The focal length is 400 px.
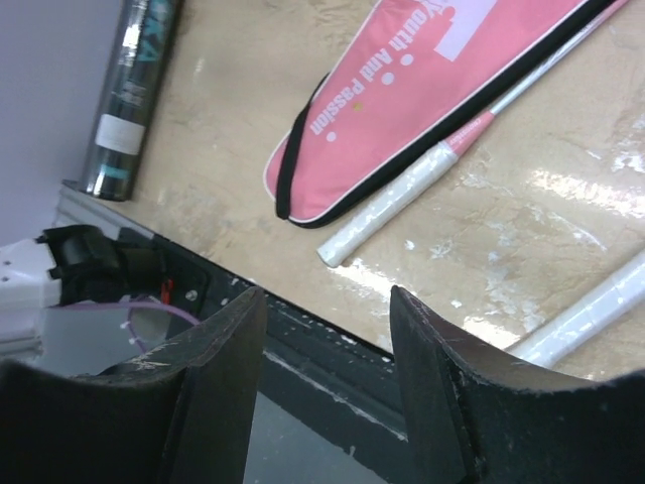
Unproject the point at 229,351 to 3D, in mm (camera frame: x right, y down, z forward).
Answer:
(-25, 25, 96)

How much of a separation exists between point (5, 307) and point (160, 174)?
25.7cm

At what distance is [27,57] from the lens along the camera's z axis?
58.1cm

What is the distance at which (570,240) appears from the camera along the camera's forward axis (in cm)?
32.0

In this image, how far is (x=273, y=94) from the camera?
47.5cm

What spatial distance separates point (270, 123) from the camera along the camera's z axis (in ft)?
1.563

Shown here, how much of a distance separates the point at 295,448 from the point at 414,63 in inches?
16.52

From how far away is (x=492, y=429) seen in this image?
57 millimetres

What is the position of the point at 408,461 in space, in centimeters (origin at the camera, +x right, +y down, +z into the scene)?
(7.5, 20.4, 37.6)

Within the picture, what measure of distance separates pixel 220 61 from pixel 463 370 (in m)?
0.551

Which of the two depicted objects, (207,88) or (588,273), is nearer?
(588,273)

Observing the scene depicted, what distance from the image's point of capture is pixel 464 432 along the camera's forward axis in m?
0.068

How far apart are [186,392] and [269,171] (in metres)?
0.392

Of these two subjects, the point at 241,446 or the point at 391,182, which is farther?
the point at 391,182

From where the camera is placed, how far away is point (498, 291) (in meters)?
0.347

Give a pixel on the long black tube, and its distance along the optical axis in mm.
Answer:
(136, 91), 534 mm

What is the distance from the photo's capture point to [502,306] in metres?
0.345

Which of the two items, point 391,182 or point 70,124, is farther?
point 70,124
